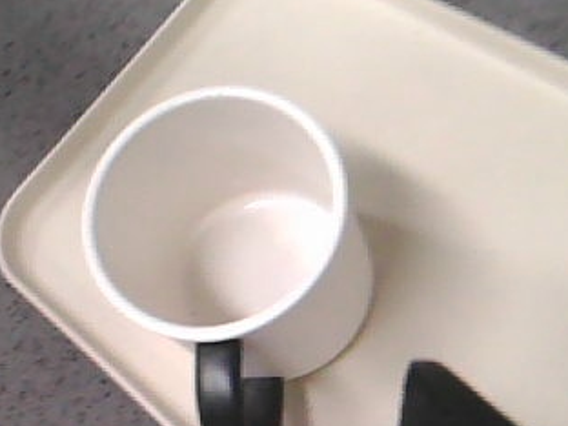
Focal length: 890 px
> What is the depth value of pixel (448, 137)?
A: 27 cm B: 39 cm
B
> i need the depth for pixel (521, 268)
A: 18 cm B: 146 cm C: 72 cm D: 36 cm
D
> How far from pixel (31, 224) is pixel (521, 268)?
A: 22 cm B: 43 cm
A
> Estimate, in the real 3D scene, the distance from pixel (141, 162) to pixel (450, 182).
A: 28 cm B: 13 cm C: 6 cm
B
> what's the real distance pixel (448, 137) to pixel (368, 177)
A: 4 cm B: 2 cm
A
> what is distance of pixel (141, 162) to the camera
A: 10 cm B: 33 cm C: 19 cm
B
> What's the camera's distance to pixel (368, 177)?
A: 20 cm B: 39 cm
B
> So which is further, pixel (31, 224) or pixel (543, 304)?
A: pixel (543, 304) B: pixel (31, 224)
B
